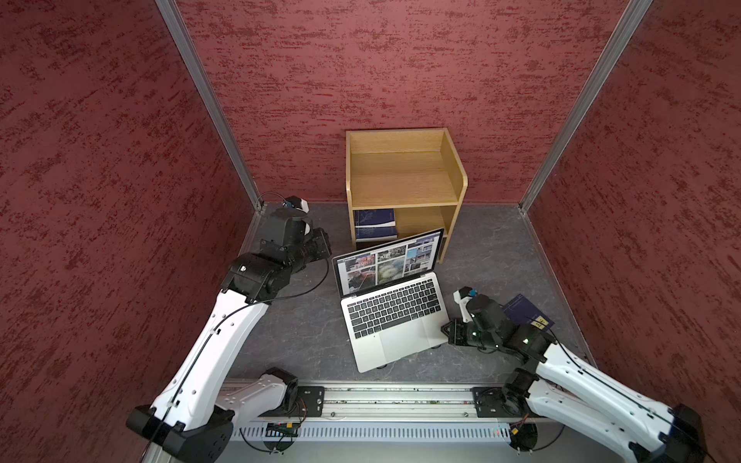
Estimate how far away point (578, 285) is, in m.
0.946
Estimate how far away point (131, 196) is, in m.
0.629
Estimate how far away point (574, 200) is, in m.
0.965
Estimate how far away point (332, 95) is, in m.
0.898
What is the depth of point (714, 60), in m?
0.569
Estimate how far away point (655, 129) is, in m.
0.686
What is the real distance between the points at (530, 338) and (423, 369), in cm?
36.1
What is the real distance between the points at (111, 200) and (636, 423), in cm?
103.6
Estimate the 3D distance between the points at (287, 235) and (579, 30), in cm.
94.4
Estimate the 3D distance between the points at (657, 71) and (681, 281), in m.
0.505
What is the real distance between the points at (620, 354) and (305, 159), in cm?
118.8
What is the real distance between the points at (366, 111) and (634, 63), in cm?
74.9
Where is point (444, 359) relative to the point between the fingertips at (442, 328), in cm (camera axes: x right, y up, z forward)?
1.4, -10.4, 3.6
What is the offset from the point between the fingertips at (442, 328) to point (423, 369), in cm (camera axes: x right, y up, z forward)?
-5.2, -12.5, 1.9
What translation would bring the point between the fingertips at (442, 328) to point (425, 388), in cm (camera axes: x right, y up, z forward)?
-4.8, -16.9, -0.1
